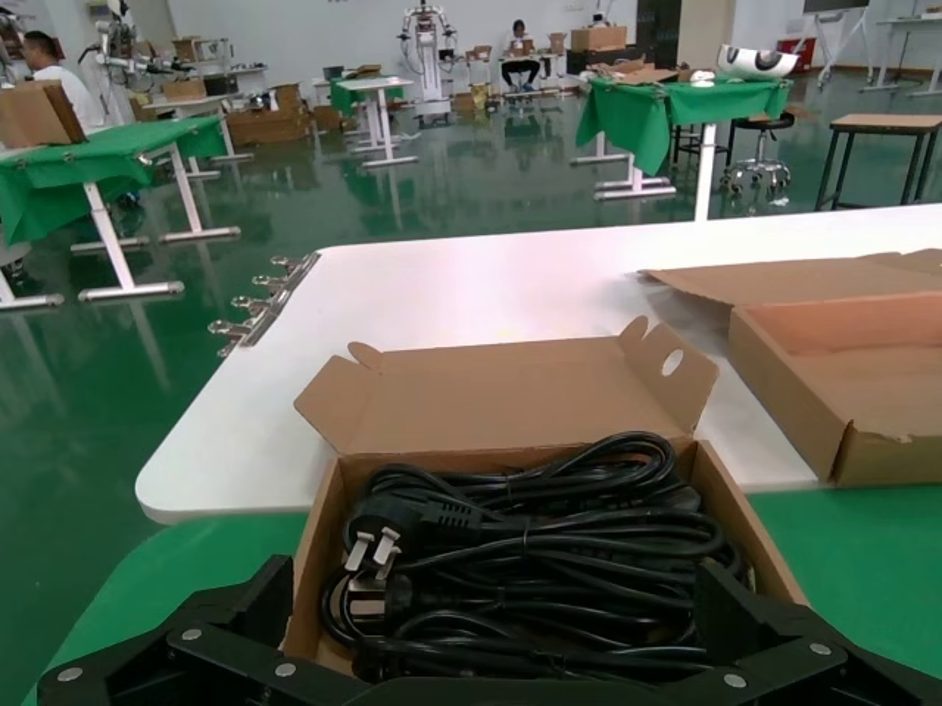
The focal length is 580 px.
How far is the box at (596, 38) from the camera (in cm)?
498.4
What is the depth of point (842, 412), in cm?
34.8
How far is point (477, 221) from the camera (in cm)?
323.2
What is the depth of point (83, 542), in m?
1.37
